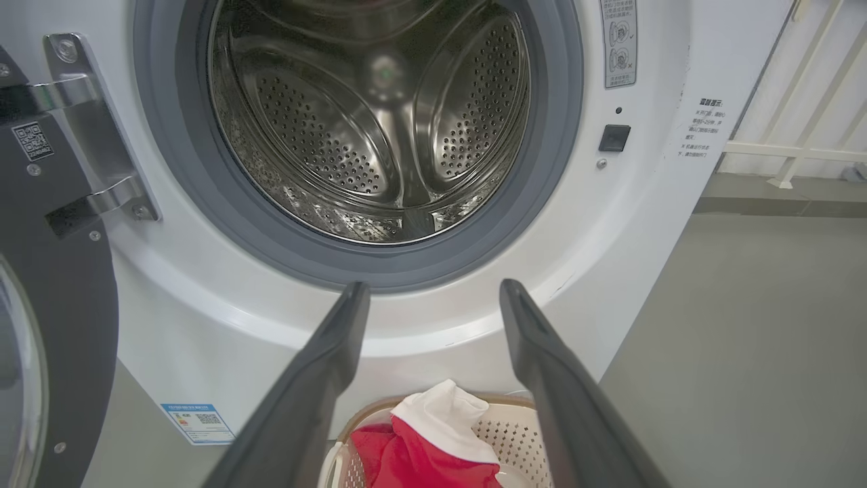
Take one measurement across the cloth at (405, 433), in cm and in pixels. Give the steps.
True size ≈ 14.9 cm
Endpoints: (351, 433), (474, 433)
Size in pixels = 474 − 351 = 123 px
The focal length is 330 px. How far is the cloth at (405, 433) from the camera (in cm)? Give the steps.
Distance from the camera = focal length × true size ÷ size in pixels = 330 × 14.9 ÷ 123 = 40.0 cm
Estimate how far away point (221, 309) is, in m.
0.343
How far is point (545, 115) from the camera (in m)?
0.270
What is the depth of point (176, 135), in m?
0.257
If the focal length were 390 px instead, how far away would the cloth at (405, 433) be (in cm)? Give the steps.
Distance from the camera = focal length × true size ÷ size in pixels = 390 × 14.9 ÷ 123 = 47.2 cm
